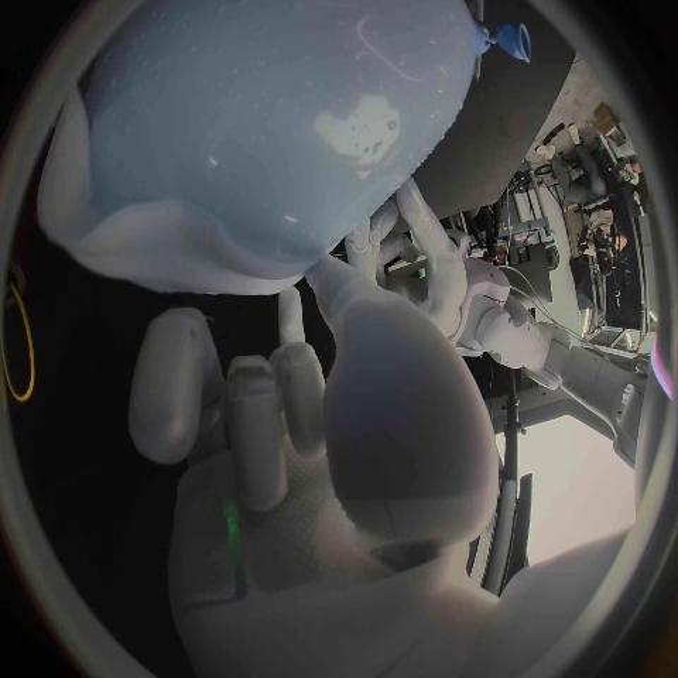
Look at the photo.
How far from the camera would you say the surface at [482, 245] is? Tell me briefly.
Around 54.9 centimetres.
